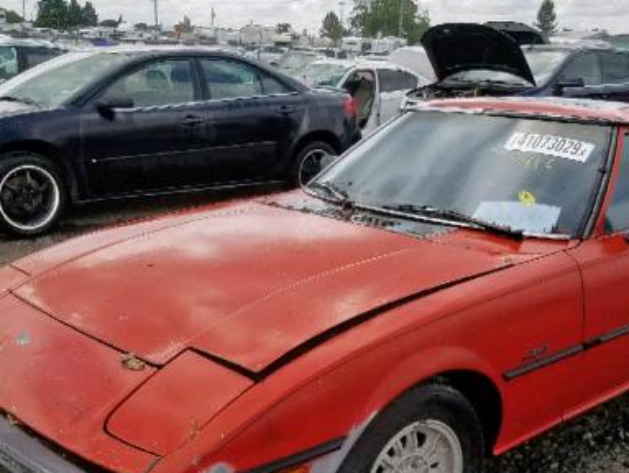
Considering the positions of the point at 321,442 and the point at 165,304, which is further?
the point at 165,304

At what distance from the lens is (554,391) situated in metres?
2.77

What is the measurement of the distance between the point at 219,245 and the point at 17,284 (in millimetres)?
696

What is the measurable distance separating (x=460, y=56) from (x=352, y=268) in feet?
19.6

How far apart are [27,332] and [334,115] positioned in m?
5.63

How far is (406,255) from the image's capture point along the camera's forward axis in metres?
2.68

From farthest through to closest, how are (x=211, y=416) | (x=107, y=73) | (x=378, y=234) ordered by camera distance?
(x=107, y=73)
(x=378, y=234)
(x=211, y=416)

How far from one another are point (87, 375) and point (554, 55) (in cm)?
883

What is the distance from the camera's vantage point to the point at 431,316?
231cm

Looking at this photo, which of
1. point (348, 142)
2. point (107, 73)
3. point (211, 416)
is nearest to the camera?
point (211, 416)

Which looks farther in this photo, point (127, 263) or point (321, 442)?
point (127, 263)

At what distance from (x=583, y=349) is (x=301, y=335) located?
1242mm

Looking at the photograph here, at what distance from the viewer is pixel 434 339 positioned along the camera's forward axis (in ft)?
7.51

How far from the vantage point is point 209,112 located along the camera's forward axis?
6.94 meters

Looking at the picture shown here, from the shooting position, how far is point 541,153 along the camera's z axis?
3.16 m

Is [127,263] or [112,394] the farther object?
[127,263]

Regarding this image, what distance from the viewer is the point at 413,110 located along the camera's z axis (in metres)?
3.81

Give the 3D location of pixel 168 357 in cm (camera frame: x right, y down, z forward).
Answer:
(-40, 33, 217)

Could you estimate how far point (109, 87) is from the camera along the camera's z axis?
6589mm

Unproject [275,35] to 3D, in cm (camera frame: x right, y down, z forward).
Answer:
(-260, -1348, 5376)

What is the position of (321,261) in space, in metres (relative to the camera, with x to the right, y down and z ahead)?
(0.02, 0.09, 2.64)

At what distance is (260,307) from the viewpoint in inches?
91.8

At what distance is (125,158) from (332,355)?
15.7 feet
